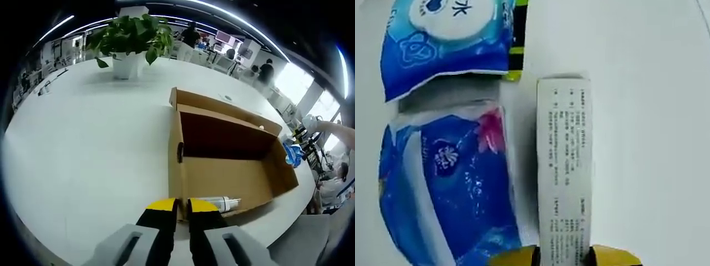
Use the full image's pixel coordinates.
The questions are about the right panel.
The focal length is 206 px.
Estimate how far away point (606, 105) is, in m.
0.168
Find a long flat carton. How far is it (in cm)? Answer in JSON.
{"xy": [565, 176], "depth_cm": 10.1}
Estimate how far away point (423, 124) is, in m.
0.097
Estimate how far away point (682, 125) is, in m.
0.183
